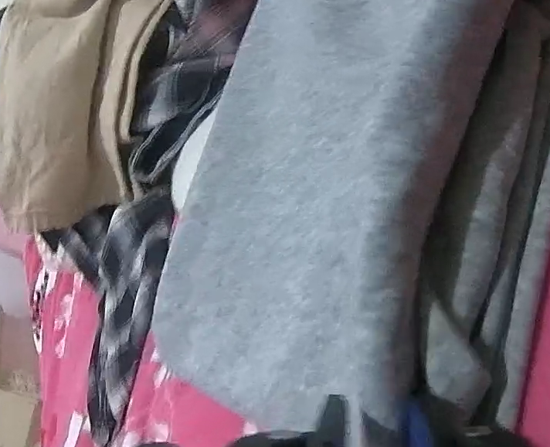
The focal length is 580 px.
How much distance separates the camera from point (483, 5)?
0.560 feet

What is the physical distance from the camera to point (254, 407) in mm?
227

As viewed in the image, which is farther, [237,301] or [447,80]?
[237,301]

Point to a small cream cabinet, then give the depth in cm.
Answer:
[0,426], 113.5 cm

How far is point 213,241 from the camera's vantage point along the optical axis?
0.972 feet

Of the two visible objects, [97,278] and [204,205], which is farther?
[97,278]

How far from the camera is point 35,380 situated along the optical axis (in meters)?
1.190

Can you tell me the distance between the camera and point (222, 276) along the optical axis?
28.2 cm

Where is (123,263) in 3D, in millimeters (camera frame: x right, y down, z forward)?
(-134, 33, 498)

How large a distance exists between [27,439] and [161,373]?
1023 millimetres

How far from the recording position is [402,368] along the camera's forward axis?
152 mm

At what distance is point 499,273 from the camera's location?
0.169 meters

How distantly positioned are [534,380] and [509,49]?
11.4 cm

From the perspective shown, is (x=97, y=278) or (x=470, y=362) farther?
(x=97, y=278)

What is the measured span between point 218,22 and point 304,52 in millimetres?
205

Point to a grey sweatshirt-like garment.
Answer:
[355,117]

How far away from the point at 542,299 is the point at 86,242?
1.695 ft

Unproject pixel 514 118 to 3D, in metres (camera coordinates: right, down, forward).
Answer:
(0.078, -0.036, 0.177)

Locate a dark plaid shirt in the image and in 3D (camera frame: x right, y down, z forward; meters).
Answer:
(123, 302), at (-0.130, 0.065, 0.480)

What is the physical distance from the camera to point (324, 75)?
271 mm
